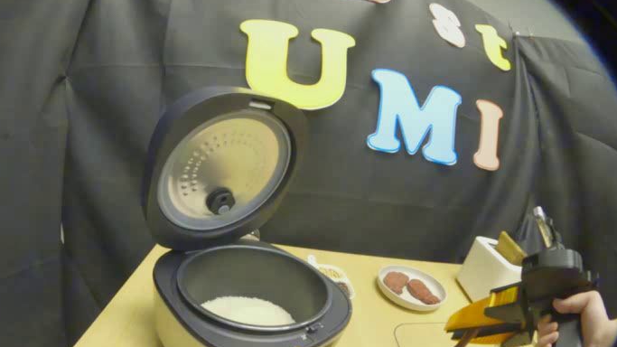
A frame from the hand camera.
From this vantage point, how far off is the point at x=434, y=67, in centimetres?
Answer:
97.6 cm
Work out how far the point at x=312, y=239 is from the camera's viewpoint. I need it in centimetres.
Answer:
91.8 cm
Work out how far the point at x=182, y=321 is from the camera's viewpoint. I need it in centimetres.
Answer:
26.4 cm
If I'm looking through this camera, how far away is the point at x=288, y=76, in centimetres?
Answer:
85.0 cm
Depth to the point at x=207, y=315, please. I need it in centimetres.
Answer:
27.2 cm
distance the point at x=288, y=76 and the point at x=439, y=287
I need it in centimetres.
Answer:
83.2 cm
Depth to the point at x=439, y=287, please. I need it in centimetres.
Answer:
74.2 cm
